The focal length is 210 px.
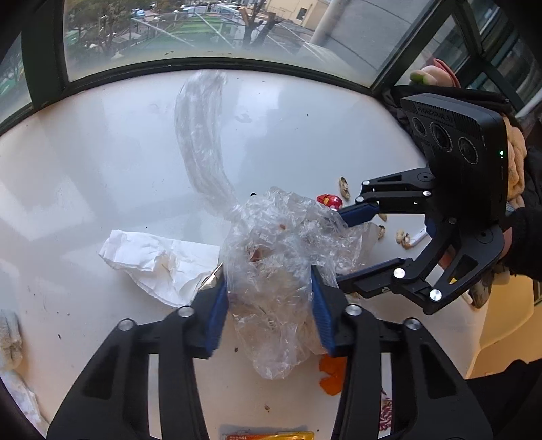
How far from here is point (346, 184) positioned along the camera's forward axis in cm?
25.7

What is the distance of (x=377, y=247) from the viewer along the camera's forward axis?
0.767 feet

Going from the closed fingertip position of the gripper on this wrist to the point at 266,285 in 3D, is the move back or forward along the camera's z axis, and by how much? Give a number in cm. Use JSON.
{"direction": "back", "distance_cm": 3.1}

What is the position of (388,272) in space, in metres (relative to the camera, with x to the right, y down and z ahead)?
(0.073, 0.032, 0.110)

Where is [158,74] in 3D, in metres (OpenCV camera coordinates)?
(-0.182, -0.239, 0.244)

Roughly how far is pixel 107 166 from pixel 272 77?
33.4cm

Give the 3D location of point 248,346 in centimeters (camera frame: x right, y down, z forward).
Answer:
(-1.2, 7.4, 10.5)

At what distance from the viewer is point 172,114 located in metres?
0.22

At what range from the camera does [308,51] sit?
34.0cm

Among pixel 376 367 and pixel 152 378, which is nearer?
pixel 376 367

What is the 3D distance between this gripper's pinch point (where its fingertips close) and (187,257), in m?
0.07

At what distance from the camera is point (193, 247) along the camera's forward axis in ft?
0.53

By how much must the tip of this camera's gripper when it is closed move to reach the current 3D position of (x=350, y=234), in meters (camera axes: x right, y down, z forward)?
(0.059, -0.025, 0.013)

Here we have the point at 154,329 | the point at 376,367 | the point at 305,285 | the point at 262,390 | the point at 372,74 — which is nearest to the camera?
the point at 376,367

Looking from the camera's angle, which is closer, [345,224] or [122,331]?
[122,331]

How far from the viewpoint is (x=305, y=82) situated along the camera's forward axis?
374mm

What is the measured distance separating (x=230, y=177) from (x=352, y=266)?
14.2 cm

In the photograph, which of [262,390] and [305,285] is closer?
[305,285]

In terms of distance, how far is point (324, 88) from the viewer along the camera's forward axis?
39.3 centimetres

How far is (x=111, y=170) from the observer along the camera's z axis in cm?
16.2

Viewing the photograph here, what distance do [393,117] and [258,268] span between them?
64.9 centimetres

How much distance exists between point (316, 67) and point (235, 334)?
53.3 cm

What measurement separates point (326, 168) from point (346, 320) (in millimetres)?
223

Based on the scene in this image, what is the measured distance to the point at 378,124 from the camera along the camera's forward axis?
41.6cm

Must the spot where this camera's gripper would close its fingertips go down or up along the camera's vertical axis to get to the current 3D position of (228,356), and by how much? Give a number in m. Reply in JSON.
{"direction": "down", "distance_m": 0.071}

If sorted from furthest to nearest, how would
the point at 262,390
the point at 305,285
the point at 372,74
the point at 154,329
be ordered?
the point at 372,74
the point at 262,390
the point at 305,285
the point at 154,329

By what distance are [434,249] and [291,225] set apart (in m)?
0.09
